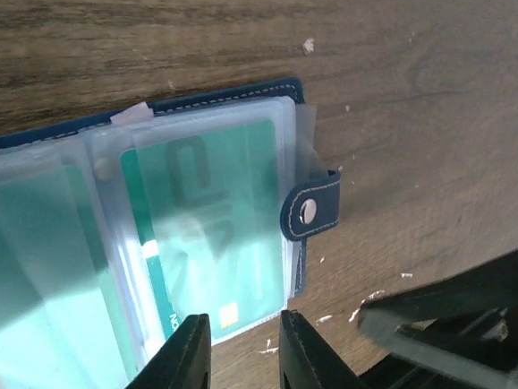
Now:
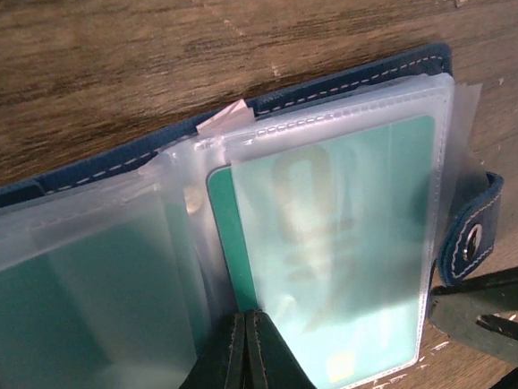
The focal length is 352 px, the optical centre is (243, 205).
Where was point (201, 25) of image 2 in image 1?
[117, 51]
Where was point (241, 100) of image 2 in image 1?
[143, 103]
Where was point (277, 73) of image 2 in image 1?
[172, 87]
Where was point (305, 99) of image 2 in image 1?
[191, 105]
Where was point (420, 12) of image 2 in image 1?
[277, 55]
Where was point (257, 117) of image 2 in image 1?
[155, 115]
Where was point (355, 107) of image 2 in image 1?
[221, 111]
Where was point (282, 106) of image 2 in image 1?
[173, 109]
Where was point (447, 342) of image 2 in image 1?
[330, 316]
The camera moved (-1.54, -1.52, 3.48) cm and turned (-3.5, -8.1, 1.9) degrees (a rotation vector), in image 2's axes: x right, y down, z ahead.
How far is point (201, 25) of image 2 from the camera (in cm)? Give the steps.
Match in image 1: (117, 51)
Lens distortion: small
Corrected for the turn = (117, 51) rotated by (3.5, 8.1, -1.9) degrees = (163, 35)
Parallax in x = 163 - 201 = -38 px
Pixels from centre = 163 - 243 = -80 px
Depth = (focal length · move right - pixels from centre · move ahead) / parallax = (352 · (-1.54) - (-80) · 3.48) / (-38) = (-542.08 - (-278.4)) / (-38) = -263.68 / (-38) = 6.9 cm
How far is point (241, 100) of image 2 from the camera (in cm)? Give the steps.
Match in image 1: (143, 103)
Lens distortion: small
Corrected for the turn = (143, 103) rotated by (3.5, 8.1, -1.9) degrees = (190, 85)
Parallax in x = 190 - 241 = -51 px
Pixels from centre = 190 - 243 = -53 px
Depth = (focal length · move right - pixels from centre · move ahead) / parallax = (352 · (-1.54) - (-53) · 3.48) / (-51) = (-542.08 - (-184.44)) / (-51) = -357.64 / (-51) = 7.0 cm
